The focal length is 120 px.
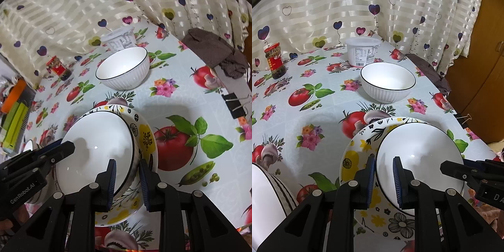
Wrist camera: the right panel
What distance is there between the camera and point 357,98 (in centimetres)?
26.9

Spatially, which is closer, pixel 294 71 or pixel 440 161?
pixel 440 161

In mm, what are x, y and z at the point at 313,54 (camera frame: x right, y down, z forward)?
(-299, -332, 421)

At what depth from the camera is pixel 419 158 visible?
16.5 cm

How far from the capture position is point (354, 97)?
269mm

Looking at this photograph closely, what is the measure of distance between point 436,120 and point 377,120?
0.143m

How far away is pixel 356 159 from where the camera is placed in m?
0.153

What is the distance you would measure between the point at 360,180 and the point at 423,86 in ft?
1.094

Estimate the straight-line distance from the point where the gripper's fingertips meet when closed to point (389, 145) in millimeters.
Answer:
21

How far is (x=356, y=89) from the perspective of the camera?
0.286 m

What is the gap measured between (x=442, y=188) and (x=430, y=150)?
0.059 meters

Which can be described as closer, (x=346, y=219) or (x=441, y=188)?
(x=346, y=219)

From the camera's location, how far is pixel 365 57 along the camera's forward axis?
1.065ft

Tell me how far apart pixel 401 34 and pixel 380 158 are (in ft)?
2.231

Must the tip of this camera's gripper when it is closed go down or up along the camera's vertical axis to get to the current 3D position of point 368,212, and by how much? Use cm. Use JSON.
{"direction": "down", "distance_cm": 6.5}

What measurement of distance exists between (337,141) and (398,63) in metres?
0.352

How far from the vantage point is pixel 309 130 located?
0.205 meters

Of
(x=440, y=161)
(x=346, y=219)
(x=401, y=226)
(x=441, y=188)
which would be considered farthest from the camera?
(x=440, y=161)

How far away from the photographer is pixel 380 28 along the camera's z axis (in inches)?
18.27

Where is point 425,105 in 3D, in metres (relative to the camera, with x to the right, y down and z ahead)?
(0.119, -0.053, 0.283)

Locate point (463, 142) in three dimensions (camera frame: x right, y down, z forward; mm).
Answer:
(205, 40, 231)

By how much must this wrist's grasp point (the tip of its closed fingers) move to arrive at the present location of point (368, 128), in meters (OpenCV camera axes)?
(-0.019, -0.036, 0.038)

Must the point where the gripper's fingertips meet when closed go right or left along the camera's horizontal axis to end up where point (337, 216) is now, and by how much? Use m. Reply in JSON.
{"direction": "left", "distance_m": 0.027}

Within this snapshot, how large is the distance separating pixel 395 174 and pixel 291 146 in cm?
19.8

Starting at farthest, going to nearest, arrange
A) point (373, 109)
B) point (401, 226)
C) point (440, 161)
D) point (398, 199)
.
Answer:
point (373, 109) > point (440, 161) > point (401, 226) > point (398, 199)

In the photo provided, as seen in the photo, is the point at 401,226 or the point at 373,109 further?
the point at 373,109

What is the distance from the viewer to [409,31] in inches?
19.25
